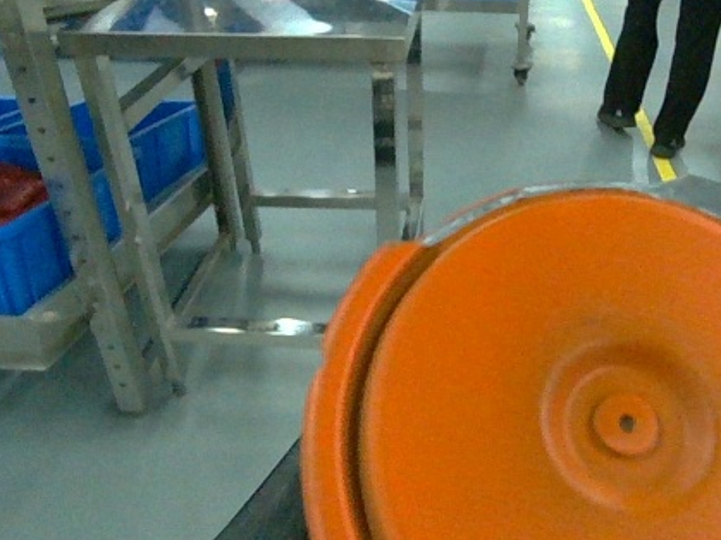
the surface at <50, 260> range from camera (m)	1.258
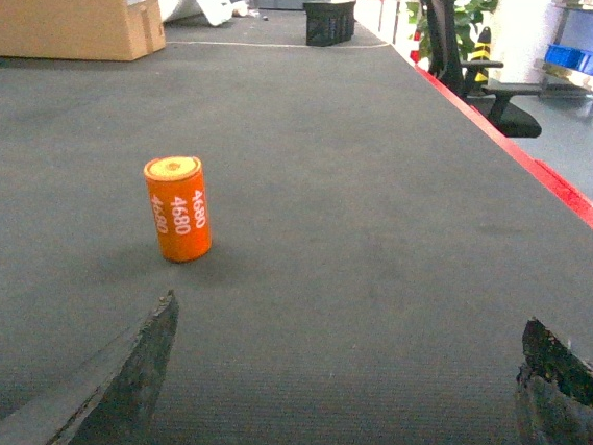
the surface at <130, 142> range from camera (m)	0.607
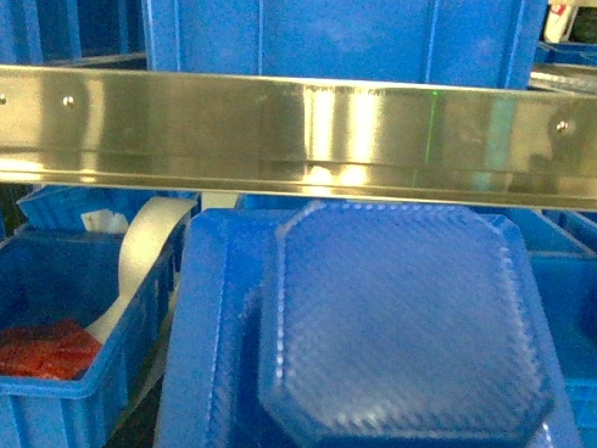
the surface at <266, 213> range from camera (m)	0.071
